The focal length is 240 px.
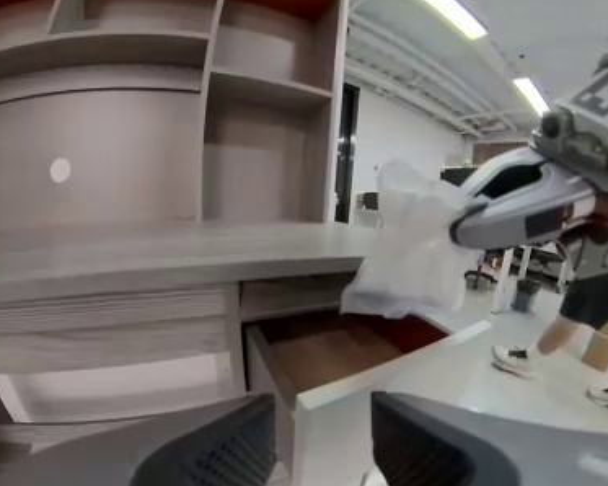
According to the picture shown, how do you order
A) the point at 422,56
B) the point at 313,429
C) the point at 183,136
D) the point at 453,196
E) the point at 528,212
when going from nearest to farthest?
the point at 313,429, the point at 528,212, the point at 453,196, the point at 183,136, the point at 422,56

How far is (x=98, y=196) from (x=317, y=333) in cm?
51.2

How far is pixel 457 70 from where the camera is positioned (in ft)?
8.684

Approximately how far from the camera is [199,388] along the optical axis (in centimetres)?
41.9

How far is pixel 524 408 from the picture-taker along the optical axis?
0.806 m

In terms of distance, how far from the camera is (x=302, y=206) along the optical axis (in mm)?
605

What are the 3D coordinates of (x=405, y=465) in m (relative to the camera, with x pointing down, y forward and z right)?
(0.075, 0.059, 0.034)

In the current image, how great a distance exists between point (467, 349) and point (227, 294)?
194 millimetres

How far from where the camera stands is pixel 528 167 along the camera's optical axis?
0.150m

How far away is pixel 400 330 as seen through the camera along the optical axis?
0.265m

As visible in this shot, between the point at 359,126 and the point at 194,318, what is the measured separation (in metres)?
3.812

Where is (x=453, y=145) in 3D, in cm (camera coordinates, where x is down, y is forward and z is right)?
(-196.9, 421.3, 285.8)

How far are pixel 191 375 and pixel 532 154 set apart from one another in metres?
0.590

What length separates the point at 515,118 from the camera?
3215 mm

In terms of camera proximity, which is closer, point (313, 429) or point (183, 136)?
point (313, 429)

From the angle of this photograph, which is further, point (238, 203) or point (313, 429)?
point (238, 203)

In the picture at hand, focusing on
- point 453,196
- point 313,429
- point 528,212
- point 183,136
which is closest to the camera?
point 313,429

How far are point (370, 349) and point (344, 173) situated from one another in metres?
3.516

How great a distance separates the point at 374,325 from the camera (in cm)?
30.9

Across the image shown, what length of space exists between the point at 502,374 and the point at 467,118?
4.204 m

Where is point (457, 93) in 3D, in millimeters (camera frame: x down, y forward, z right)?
(-2241, 2970, 2151)

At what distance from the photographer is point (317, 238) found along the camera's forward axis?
263mm

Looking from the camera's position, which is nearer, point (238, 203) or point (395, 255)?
point (395, 255)
